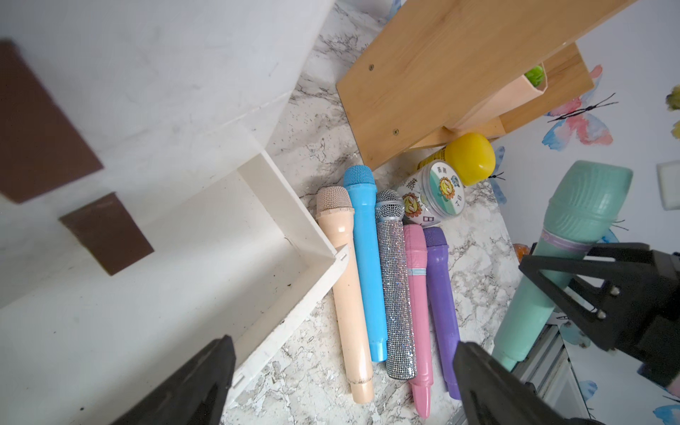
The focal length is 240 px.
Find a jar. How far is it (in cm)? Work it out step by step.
Position in the image: (435, 195)
Opposite edges: (417, 170), (443, 220)
Size in pixels = √((443 − 417)² + (220 − 170)²) = 56 px
Actual size ≈ 7.4 cm
Depth = focal length × actual size ÷ size in pixels = 240 × 7.4 ÷ 56 = 31.7 cm
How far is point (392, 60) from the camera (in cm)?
29.0
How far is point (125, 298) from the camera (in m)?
0.198
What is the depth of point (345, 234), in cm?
27.3
